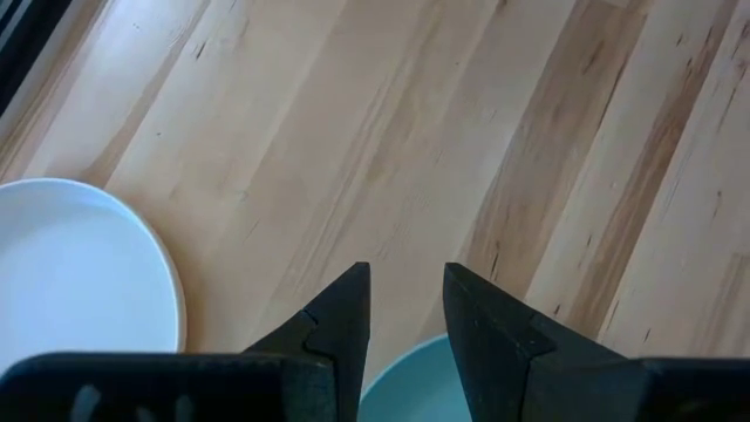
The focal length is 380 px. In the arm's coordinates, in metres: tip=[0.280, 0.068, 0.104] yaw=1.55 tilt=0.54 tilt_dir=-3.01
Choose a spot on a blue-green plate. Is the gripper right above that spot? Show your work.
Blue-green plate: pixel (415, 393)
Going straight down, the gripper lands at: (414, 283)
Offset right in the image ≈ -0.001 m
Offset up in the image ≈ -0.059 m
Image right, in the arm's axes = (cos(yaw), sin(yaw)) = (cos(1.55), sin(1.55)) = (0.021, 1.000)
Image up, in the arm's axes = (-sin(yaw), cos(yaw)) = (-1.000, 0.021)
Move = offset right * image right + offset up * image up = -0.001 * (0.021, 1.000) + (-0.059) * (-1.000, 0.021) = (0.059, -0.002) m
Goal = tip + move = (0.280, 0.068) + (0.059, -0.002) = (0.339, 0.066) m
Distance to move = sqrt(0.059^2 + (-0.002)^2) = 0.059 m
Lined up (within 0.02 m)? 0.059 >= 0.02, so no
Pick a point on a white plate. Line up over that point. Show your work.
White plate: pixel (91, 292)
Going straight down, the gripper lands at: (414, 283)
Offset right in the image ≈ -0.201 m
Offset up in the image ≈ -0.004 m
Image right, in the arm's axes = (cos(yaw), sin(yaw)) = (cos(1.55), sin(1.55)) = (0.021, 1.000)
Image up, in the arm's axes = (-sin(yaw), cos(yaw)) = (-1.000, 0.021)
Move = offset right * image right + offset up * image up = -0.201 * (0.021, 1.000) + (-0.004) * (-1.000, 0.021) = (0.000, -0.201) m
Goal = tip + move = (0.280, 0.068) + (0.000, -0.201) = (0.280, -0.133) m
Distance to move = sqrt(0.000^2 + (-0.201)^2) = 0.201 m
Lined up before moving (within 0.02 m)? 0.201 >= 0.02, so no
